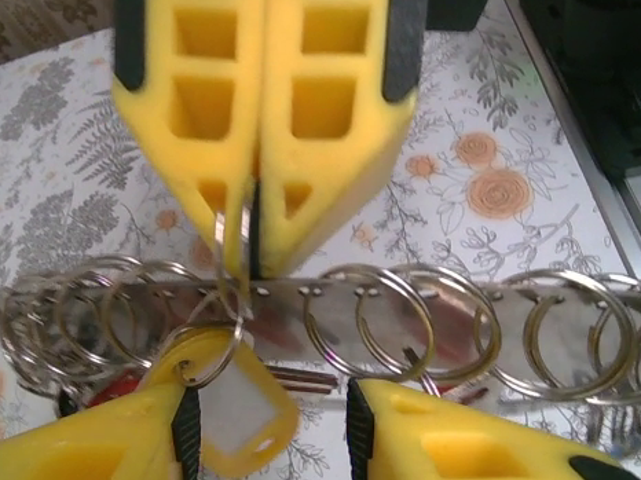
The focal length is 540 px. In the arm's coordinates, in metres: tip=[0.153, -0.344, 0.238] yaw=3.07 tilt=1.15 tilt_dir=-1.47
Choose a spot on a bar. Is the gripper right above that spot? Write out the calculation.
Bar: pixel (285, 307)
Going straight down, the gripper lands: below the picture
Gap right in the picture ≈ 0.004 m
Gap up in the picture ≈ 0.016 m
Picture right, in the arm's axes = (cos(yaw), sin(yaw)) = (cos(3.07), sin(3.07)) = (-0.997, 0.072)
Picture up, in the arm's axes = (-sin(yaw), cos(yaw)) = (-0.072, -0.997)
Move = gap right · picture right + gap up · picture up = 0.004 · (-0.997, 0.072) + 0.016 · (-0.072, -0.997) = (-0.005, -0.016) m
New position = tip + move = (0.153, -0.344) + (-0.005, -0.016) = (0.148, -0.360) m
Distance to move = √((-0.005)² + (-0.016)²) = 0.017 m
Lined up (within 0.02 m)? 0.017 < 0.02, so yes
